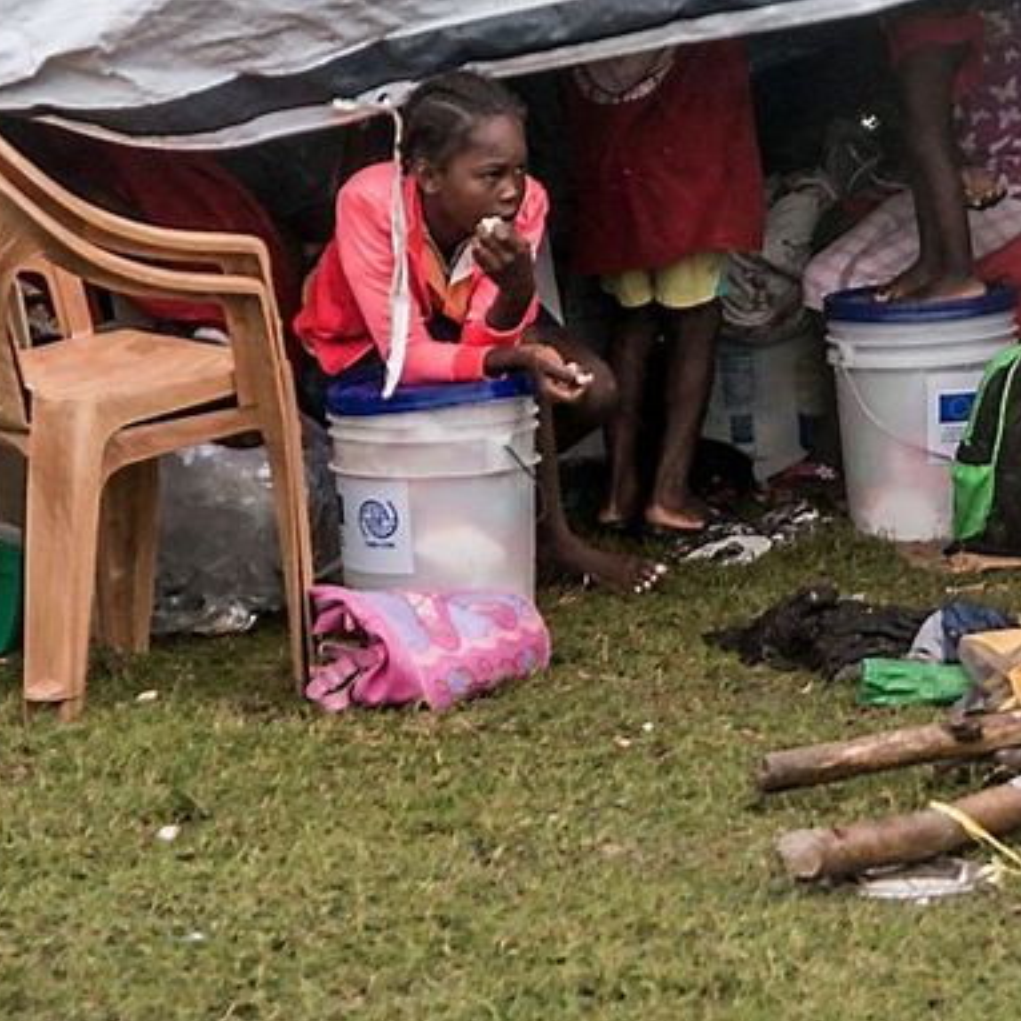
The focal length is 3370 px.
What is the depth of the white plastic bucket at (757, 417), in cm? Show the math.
Edges: (760, 335), (760, 484)
True span ≈ 31.8 cm
Apparent span = 484 - 335 = 149 px
Distance = focal length × true span / apparent span = 3370 × 31.8 / 149 = 719.2 cm
